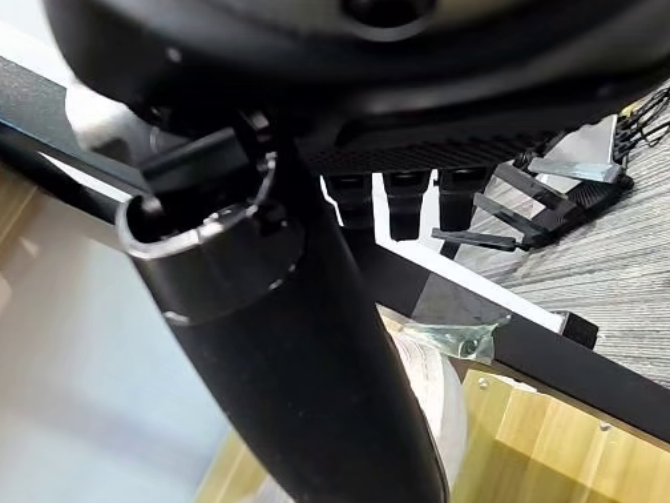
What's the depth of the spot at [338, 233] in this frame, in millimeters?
I'd estimate 70mm.
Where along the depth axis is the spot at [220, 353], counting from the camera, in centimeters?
Its depth is about 6.6cm.
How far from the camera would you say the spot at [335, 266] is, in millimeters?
It's 68mm away.
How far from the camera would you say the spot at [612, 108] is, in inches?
That's 2.1in.
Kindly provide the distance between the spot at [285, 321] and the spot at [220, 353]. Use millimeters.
About 12mm, straight-line.
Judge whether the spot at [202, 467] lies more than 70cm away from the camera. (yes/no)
no
